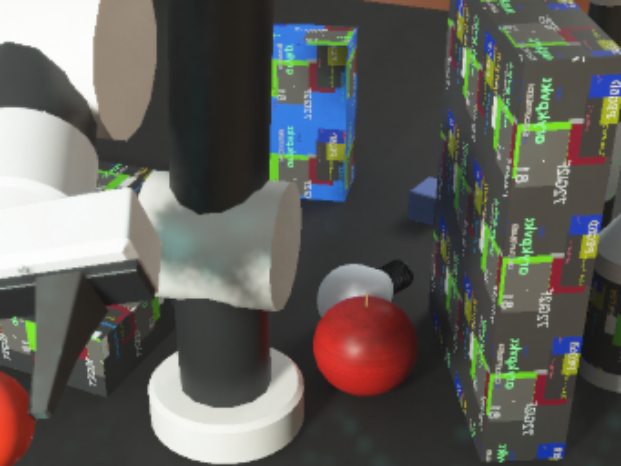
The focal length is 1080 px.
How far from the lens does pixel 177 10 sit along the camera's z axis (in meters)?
0.65

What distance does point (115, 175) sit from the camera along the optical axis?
3.615 ft

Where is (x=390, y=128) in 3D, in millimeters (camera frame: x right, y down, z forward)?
(88, -119, 1267)

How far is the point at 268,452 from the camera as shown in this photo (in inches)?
29.76

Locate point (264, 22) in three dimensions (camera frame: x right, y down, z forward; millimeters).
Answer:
(-29, -127, 663)

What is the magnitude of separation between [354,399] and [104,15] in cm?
41.3

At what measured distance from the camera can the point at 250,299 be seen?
2.285ft

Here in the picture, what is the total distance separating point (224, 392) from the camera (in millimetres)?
748

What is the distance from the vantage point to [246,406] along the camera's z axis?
75.5 centimetres

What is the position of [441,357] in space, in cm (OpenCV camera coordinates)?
(10.2, 9.9, 87.0)

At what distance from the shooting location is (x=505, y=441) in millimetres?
753

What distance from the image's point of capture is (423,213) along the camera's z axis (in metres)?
1.06

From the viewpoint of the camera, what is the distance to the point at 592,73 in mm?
630
